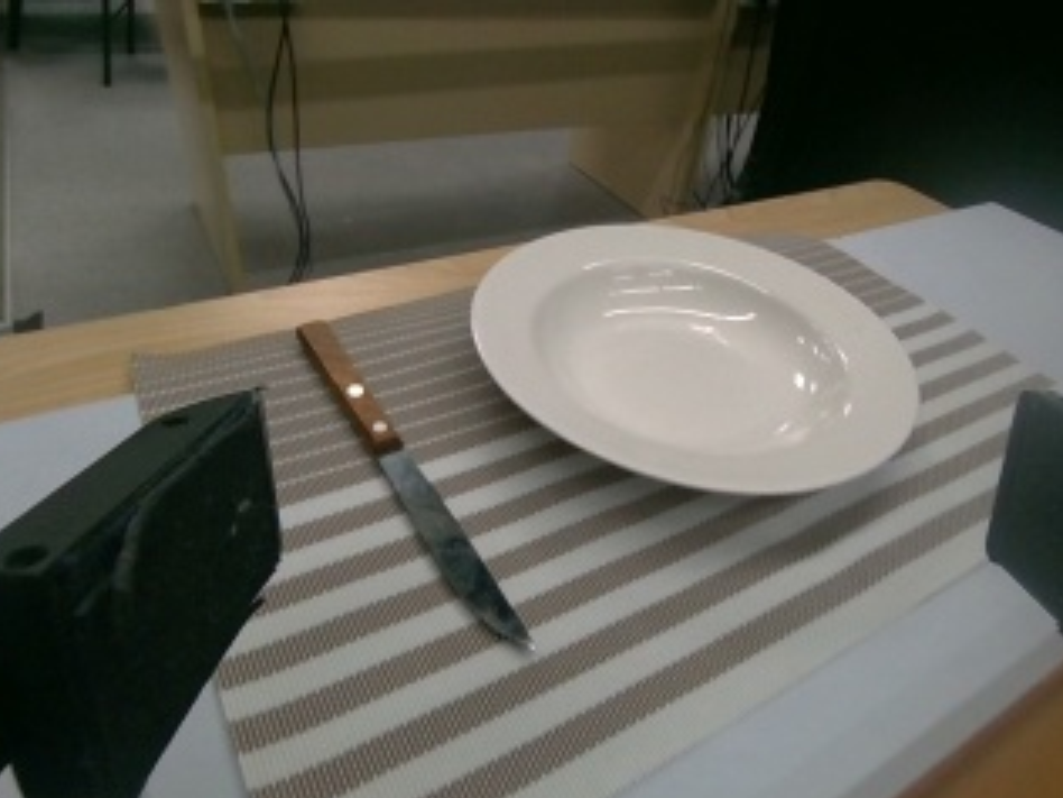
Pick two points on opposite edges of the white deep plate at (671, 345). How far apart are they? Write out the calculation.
Real span ≈ 20.3 cm
Edge pixels: (476, 304), (914, 413)
Span in pixels = √((914 − 476)² + (413 − 304)²) = 451 px
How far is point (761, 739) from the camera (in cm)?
23.2
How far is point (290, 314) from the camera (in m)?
0.421
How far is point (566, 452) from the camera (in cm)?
32.5
